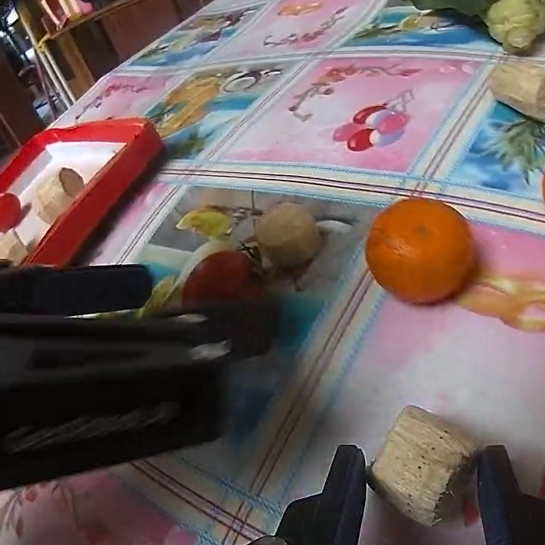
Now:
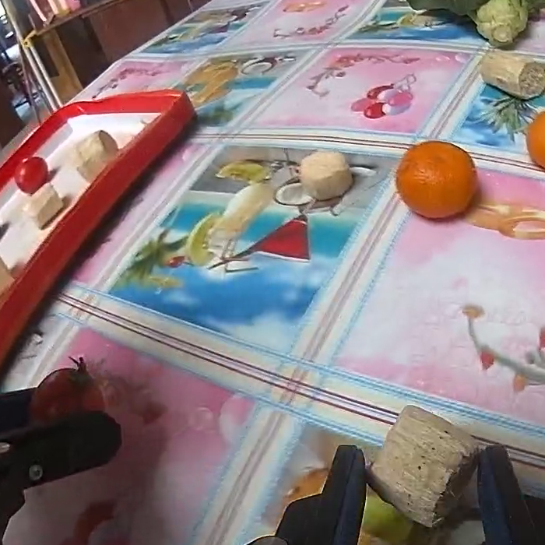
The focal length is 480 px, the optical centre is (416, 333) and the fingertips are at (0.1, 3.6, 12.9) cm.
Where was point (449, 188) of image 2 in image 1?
[433, 267]
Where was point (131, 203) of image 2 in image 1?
[91, 256]
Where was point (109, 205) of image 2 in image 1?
[67, 257]
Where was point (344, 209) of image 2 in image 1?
[310, 281]
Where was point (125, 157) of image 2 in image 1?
[83, 201]
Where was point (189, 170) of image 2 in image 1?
[150, 218]
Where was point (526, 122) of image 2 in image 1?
out of view
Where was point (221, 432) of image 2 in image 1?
out of view
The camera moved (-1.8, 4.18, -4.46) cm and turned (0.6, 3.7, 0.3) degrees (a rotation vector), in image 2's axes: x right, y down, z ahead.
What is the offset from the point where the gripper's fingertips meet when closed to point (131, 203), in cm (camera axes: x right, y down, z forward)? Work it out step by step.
Match in image 1: (91, 256)
Lens distortion: too large to triangulate
Depth ≈ 25.6 cm
Right of the camera ≈ -18.0 cm
Down from the camera ≈ -8.2 cm
From the fingertips = (right, down, depth) − fingertips = (-18.0, -8.2, 25.6) − (0.1, 3.6, 12.9) = (-18.1, -11.8, 12.7) cm
Between the fingers? no
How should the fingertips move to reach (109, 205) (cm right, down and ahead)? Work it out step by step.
Match in image 1: (67, 257)
Lens distortion: too large to triangulate
Depth ≈ 23.9 cm
Right of the camera ≈ -18.5 cm
Down from the camera ≈ -7.8 cm
From the fingertips = (right, down, depth) − fingertips = (-18.5, -7.8, 23.9) − (0.1, 3.6, 12.9) = (-18.6, -11.4, 11.0) cm
Between the fingers? no
